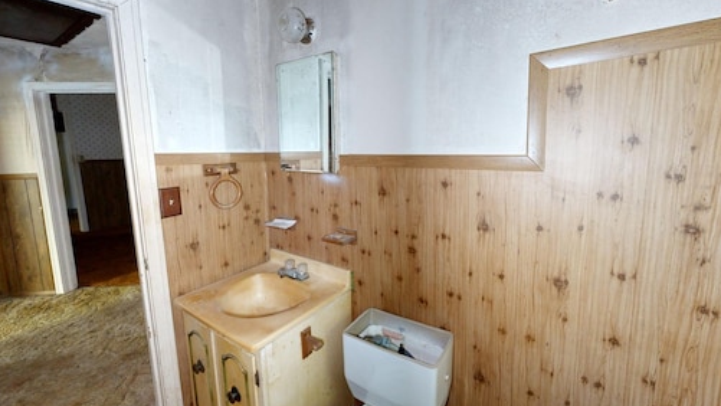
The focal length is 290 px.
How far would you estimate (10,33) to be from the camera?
227 cm

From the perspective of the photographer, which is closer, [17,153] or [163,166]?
[163,166]

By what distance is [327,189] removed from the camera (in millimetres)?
1607

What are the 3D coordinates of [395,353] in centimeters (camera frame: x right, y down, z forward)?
(14, 58, 117)

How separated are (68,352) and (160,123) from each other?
205 cm

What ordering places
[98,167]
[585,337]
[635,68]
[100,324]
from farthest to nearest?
[98,167] > [100,324] > [585,337] > [635,68]

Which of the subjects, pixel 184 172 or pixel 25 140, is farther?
pixel 25 140

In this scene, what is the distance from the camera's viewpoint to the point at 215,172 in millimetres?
1668

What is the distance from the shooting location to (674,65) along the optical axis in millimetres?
742

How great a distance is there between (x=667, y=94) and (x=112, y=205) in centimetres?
679

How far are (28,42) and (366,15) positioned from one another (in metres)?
3.21

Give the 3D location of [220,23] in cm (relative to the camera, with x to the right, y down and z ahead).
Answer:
(-75, -99, 160)

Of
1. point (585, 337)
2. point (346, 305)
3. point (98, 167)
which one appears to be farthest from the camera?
point (98, 167)

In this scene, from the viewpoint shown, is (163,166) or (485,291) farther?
(163,166)

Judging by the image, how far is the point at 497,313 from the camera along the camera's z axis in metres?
1.17

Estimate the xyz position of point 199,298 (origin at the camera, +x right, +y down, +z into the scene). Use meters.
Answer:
(-0.81, 0.48, 1.60)

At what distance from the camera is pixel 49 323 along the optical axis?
2.71 m

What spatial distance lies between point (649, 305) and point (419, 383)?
2.62 feet

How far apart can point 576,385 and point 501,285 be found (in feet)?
1.33

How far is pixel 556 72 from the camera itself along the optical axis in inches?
35.9

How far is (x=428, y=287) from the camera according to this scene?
134 centimetres

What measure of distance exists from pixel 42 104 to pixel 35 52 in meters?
0.46

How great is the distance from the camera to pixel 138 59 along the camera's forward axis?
1.35 meters
